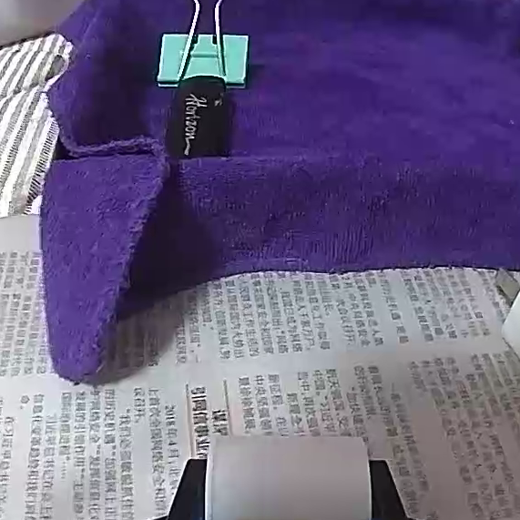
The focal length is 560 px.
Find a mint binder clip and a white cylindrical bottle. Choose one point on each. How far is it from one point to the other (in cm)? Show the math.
Mint binder clip: at (204, 60), depth ≈ 23.8 cm
White cylindrical bottle: at (286, 504), depth ≈ 10.0 cm
Offset in the image plane ≈ 16.4 cm
Depth offset = 23.8 - 10.0 = 13.8 cm
Straight-line distance = √(offset in the image plane² + depth offset²) = √(16.4² + 13.8²) = 21.4 cm
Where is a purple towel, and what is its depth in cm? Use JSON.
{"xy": [386, 158], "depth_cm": 15.4}
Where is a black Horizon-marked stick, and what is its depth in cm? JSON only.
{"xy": [199, 117], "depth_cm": 20.2}
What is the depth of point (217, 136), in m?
0.198
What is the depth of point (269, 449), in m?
0.107
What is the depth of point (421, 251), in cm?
17.2
